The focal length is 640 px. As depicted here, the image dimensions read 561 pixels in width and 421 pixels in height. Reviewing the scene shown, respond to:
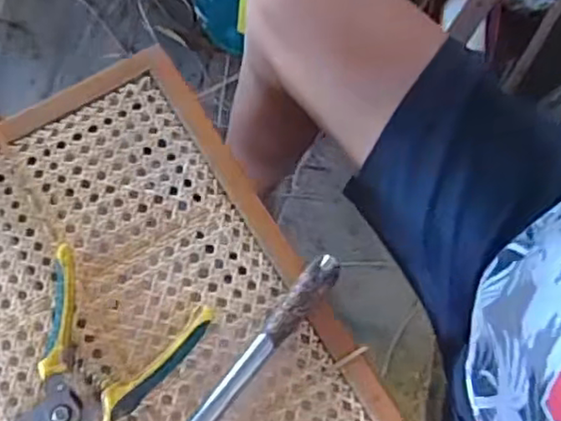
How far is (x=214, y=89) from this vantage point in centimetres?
110.7

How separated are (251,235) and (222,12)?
0.63 meters

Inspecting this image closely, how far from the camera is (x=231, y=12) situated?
1057 mm

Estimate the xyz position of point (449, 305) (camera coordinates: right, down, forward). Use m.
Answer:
(0.146, 0.084, 0.575)

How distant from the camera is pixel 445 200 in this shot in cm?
57.6

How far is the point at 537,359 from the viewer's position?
0.35m

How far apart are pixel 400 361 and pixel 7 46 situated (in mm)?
864

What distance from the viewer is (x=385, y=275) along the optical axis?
1.01m

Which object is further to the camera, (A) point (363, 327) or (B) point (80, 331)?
(A) point (363, 327)

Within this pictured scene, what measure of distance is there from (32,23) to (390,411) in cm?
95.9

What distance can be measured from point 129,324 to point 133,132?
175 millimetres

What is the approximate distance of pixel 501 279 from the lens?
0.45 meters

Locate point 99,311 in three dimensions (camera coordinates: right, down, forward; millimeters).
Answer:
(-149, 84, 509)

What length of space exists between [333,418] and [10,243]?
305mm

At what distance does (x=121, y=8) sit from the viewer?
1.16 m

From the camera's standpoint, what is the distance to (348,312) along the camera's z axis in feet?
3.20

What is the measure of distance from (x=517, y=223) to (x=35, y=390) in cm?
43.1

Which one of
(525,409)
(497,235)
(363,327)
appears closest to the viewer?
(525,409)

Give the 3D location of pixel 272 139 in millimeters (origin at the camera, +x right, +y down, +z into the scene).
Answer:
(-11, -78, 713)

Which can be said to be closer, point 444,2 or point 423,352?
point 423,352

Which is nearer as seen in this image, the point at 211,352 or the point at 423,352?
the point at 211,352

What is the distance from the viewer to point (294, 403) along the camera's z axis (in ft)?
1.67

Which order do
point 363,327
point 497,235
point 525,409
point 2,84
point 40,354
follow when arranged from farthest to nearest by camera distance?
point 2,84 → point 363,327 → point 497,235 → point 40,354 → point 525,409
